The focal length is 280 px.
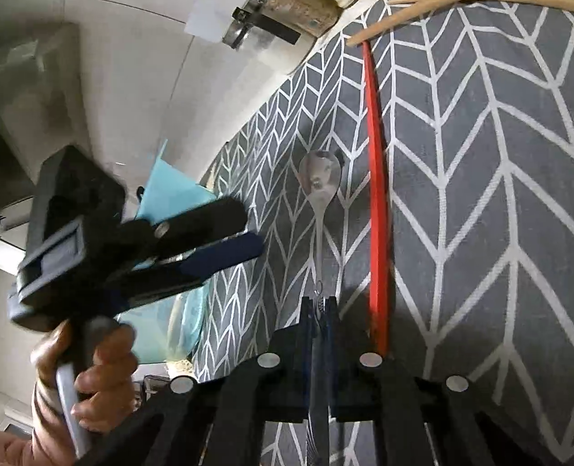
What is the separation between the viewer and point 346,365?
0.077 meters

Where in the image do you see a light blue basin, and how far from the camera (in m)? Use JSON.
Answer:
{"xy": [172, 195], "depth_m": 0.316}

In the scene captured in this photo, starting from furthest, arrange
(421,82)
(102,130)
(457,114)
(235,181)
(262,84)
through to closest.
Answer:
(102,130)
(262,84)
(235,181)
(421,82)
(457,114)

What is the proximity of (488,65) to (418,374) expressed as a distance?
12.7 cm

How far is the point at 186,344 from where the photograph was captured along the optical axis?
1.050 feet

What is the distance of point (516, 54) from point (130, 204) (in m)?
1.466

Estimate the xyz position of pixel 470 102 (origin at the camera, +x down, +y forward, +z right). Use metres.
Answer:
(-0.053, 0.085, 0.072)

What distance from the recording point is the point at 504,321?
0.191 feet

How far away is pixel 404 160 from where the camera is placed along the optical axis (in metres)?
0.112

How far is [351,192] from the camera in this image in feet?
0.459

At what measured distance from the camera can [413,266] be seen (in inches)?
3.69

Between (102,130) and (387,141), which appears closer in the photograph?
(387,141)

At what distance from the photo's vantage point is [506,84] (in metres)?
0.070

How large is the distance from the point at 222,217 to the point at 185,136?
640mm

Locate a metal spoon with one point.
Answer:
(320, 177)

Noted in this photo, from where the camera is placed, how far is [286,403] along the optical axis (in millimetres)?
66

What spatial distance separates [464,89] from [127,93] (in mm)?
669

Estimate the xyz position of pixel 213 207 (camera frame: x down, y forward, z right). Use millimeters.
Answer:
(-11, 122, -33)

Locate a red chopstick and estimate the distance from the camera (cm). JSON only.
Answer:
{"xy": [377, 198], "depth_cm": 11.7}

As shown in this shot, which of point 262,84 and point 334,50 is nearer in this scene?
point 334,50
